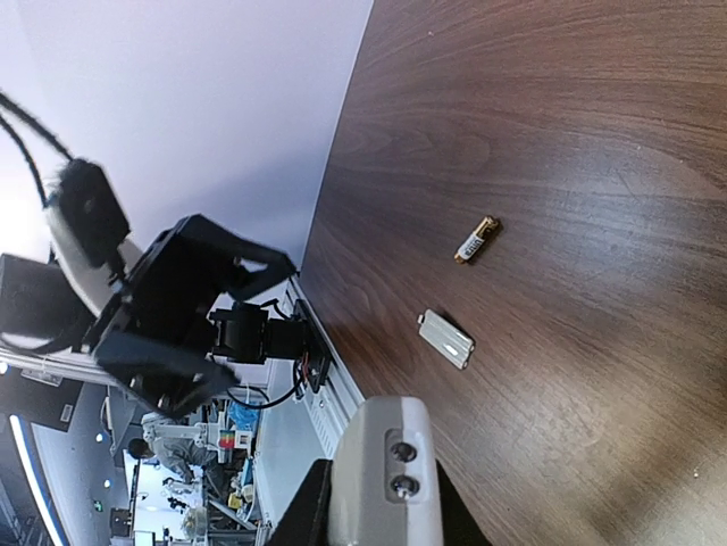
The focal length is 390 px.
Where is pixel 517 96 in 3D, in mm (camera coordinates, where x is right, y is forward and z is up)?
(110, 251, 129)

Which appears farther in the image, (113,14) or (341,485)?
(113,14)

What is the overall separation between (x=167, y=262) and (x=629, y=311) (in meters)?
0.254

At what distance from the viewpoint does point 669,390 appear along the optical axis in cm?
13.2

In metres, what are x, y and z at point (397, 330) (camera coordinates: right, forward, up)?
(0.027, 0.364, -0.057)

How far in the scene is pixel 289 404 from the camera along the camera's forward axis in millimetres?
659

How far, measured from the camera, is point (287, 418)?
654 mm

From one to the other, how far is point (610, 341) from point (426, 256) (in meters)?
0.191

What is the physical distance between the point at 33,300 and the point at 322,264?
1.455 feet

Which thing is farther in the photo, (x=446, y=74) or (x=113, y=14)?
(x=113, y=14)

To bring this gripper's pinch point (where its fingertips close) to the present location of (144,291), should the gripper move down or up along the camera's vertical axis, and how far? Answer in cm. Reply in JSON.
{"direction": "up", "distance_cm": 4.3}

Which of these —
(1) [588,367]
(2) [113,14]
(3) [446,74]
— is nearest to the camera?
(1) [588,367]

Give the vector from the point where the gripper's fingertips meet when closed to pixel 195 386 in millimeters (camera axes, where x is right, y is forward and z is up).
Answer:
(-91, 87, -5)

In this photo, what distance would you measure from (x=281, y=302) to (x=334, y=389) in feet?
1.156

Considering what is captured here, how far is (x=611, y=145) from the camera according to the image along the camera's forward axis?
0.177 m

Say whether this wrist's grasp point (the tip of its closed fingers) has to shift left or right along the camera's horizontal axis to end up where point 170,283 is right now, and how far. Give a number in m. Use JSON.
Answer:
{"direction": "left", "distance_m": 0.120}

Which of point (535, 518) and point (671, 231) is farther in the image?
point (535, 518)

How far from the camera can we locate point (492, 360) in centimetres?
24.4

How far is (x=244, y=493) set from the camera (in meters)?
1.641

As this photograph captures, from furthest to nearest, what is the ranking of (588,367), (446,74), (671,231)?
(446,74)
(588,367)
(671,231)

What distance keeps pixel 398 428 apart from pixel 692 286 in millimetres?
152

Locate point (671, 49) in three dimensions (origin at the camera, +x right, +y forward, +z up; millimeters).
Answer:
(162, 137, 118)

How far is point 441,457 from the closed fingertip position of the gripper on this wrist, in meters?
0.208

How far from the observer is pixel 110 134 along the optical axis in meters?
0.559

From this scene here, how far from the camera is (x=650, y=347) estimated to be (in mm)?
145

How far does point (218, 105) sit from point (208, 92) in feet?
0.103

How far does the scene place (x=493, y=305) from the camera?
0.829ft
